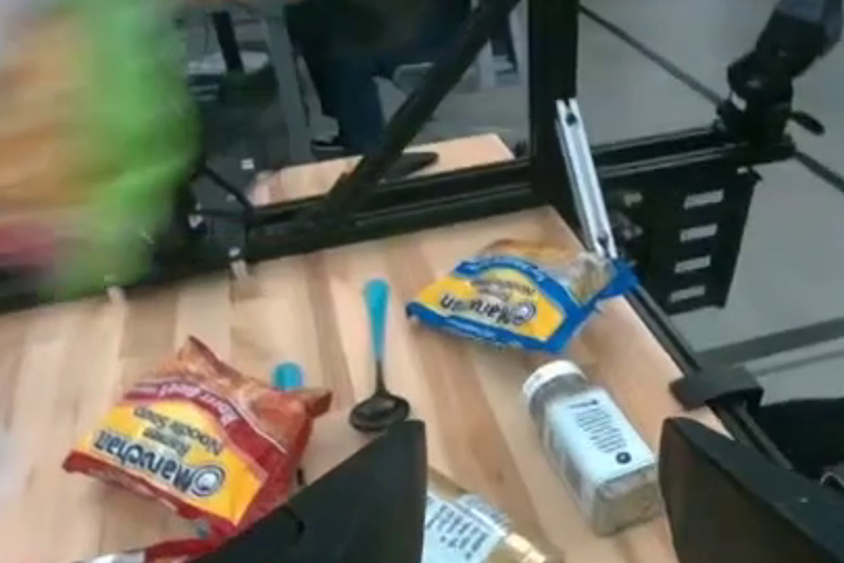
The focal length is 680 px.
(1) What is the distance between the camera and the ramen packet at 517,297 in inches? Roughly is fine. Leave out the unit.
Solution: 20
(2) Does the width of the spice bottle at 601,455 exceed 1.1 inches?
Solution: yes
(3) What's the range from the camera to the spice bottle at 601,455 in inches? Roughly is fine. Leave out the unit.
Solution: 15
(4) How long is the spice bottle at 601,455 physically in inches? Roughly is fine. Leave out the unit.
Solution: 5
